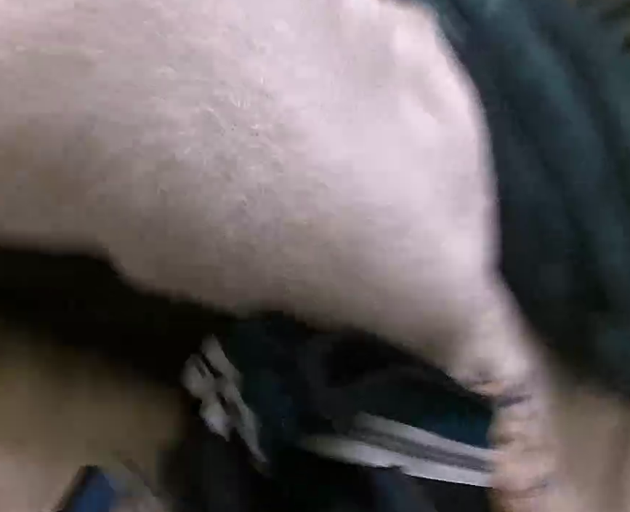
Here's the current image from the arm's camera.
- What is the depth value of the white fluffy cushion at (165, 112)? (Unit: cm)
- 11.0 centimeters
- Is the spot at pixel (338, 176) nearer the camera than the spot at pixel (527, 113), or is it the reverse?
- the spot at pixel (338, 176)
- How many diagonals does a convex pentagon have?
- A convex pentagon has five diagonals.
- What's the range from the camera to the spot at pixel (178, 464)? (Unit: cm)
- 15.7 centimeters
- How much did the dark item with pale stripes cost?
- The photo can't tell us what it cost.
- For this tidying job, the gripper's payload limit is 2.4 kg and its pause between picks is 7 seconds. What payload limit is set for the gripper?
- 2.4 kg
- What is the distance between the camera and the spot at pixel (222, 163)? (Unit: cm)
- 12.4 centimeters
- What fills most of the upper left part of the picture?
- It is a large, pale, soft-looking object with a fuzzy surface.
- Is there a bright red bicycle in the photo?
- No, there is no bright red bicycle in view.
